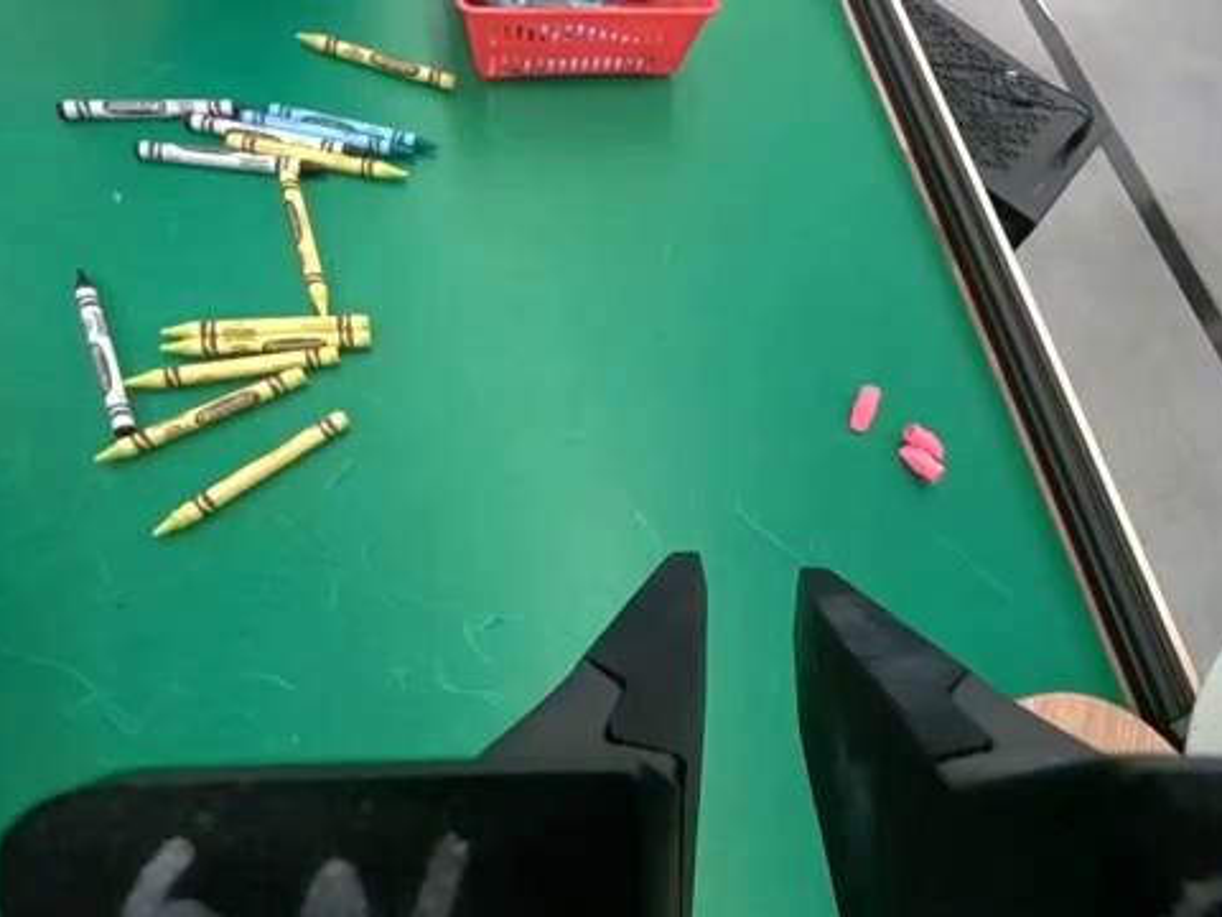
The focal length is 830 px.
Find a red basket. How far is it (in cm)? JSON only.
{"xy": [630, 39], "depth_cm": 49.3}
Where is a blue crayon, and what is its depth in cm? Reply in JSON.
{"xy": [301, 115], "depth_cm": 44.9}
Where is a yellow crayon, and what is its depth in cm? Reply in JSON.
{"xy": [194, 510], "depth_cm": 35.2}
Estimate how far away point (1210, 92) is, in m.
2.204
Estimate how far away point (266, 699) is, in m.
0.331
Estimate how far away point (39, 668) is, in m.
0.318
